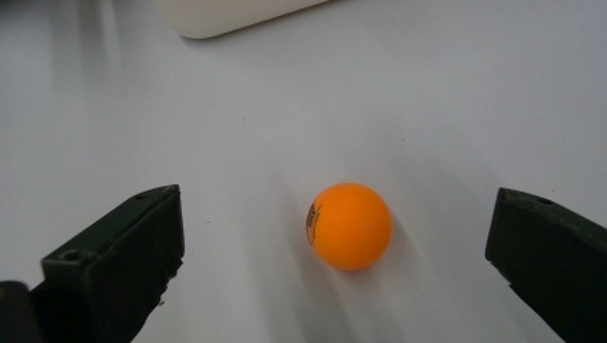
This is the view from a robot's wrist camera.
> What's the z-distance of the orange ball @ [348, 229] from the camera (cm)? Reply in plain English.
The z-distance from the camera to the orange ball @ [348, 229] is 13 cm.
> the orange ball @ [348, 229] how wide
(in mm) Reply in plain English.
The orange ball @ [348, 229] has a width of 37 mm.
